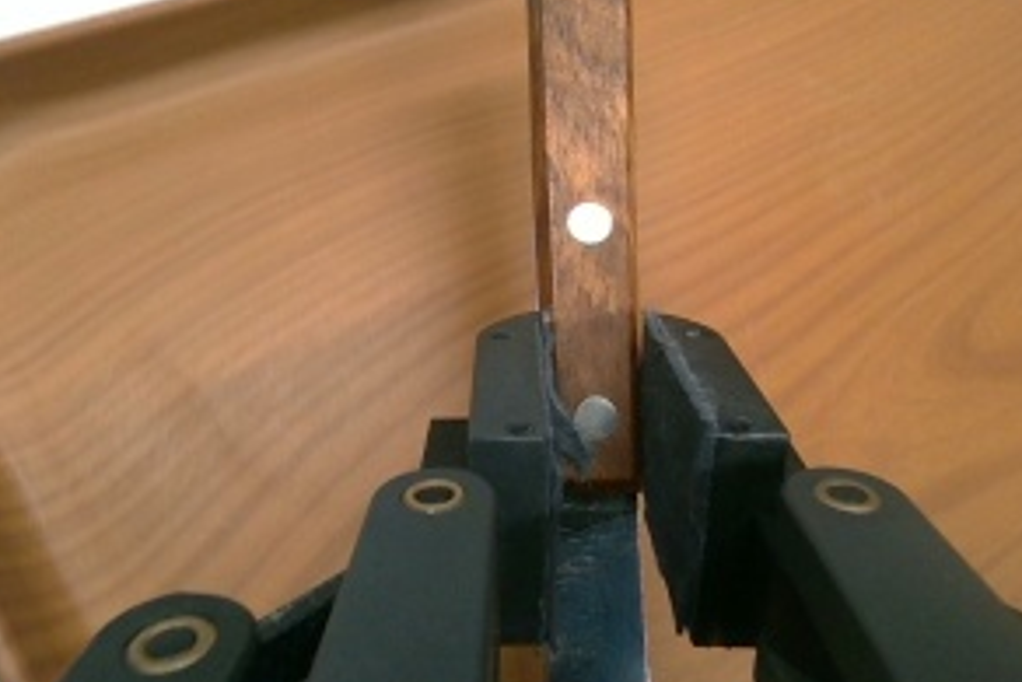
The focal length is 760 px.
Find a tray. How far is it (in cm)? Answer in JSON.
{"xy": [173, 222], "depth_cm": 12.5}
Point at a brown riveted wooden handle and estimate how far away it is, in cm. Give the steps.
Location: (568, 40)
Edge pixels: (537, 219), (631, 217)
Apparent size = √((631 - 537)² + (219 - 217)²) = 94 px
True size ≈ 1.2 cm
Depth = focal length × true size / apparent size = 760 × 1.2 / 94 = 9.7 cm
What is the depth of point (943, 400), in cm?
15.7
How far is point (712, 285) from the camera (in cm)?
15.0
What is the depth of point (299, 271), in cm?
12.8
